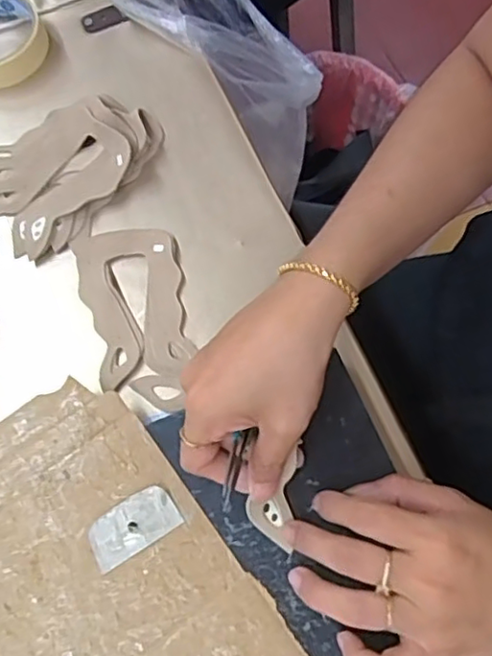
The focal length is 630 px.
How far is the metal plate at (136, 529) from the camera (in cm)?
36.3
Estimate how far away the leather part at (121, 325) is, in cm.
43.9
